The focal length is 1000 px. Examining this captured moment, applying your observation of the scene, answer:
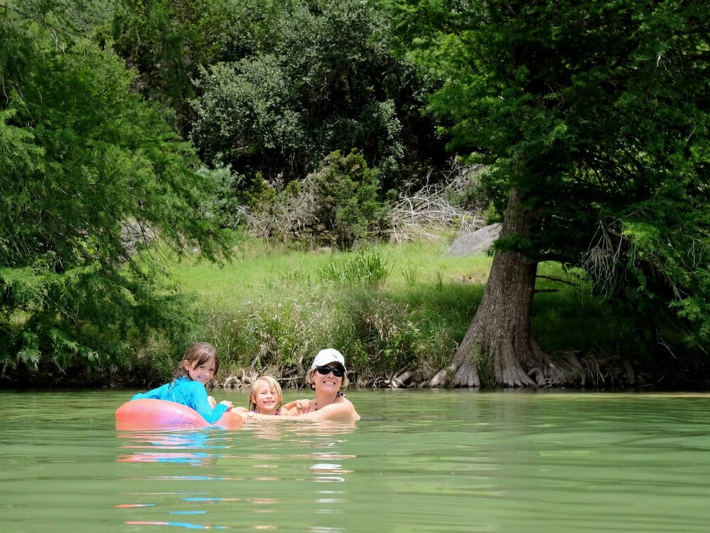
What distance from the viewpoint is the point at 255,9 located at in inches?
1734

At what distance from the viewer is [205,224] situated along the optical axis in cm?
1930

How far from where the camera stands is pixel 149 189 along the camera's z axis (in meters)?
17.1

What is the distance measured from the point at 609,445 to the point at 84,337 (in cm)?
1108

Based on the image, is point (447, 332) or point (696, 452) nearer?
point (696, 452)

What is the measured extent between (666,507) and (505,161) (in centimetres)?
1402

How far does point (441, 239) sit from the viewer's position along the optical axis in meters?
30.2

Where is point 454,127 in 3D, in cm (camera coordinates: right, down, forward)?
(186, -260, 1872)

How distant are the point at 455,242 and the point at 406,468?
22448 millimetres

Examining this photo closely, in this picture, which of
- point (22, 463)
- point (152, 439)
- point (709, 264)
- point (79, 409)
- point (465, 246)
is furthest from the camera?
point (465, 246)

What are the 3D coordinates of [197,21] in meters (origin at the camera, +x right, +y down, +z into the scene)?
(-6.87, -10.68, 43.57)

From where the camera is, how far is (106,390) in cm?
1718

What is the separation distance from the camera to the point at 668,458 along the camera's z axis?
6.38 m

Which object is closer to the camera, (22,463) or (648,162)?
(22,463)

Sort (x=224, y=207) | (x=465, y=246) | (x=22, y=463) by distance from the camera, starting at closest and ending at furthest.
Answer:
(x=22, y=463) < (x=465, y=246) < (x=224, y=207)

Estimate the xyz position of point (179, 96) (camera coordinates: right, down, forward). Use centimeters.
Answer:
(-331, -320, 1888)

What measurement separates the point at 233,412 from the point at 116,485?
4.05 metres

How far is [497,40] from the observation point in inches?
664

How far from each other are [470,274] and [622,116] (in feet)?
23.8

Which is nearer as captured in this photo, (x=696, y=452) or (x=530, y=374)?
(x=696, y=452)

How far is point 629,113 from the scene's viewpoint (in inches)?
639

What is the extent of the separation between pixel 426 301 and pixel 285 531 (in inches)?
649

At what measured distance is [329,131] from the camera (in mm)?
37381
